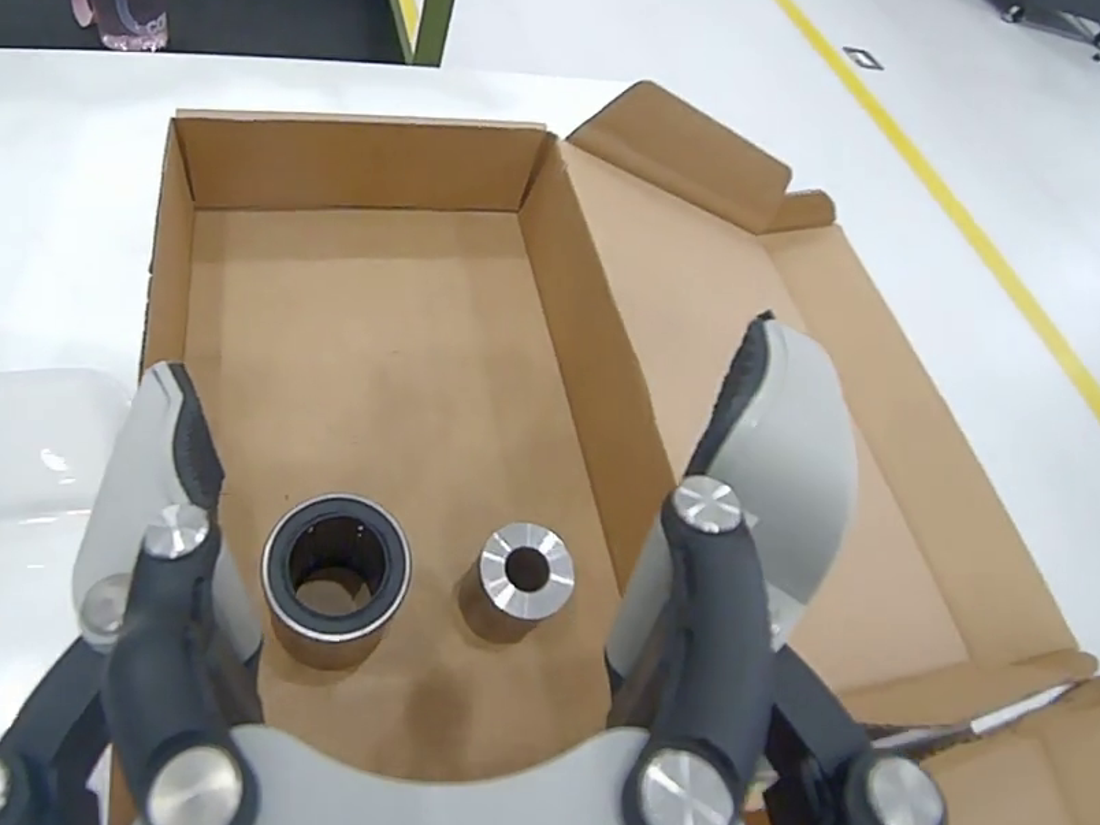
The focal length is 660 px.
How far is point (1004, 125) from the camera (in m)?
2.058
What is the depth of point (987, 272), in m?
1.559
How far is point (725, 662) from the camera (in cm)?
7.2
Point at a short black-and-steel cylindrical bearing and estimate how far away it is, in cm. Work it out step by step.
Position in the image: (337, 539)
Opposite edges: (269, 538), (393, 616)
Size in the image = √((393 − 269)² + (616 − 538)²) = 146 px
True size ≈ 5.1 cm
Depth = focal length × true size / size in the image = 660 × 5.1 / 146 = 23.1 cm
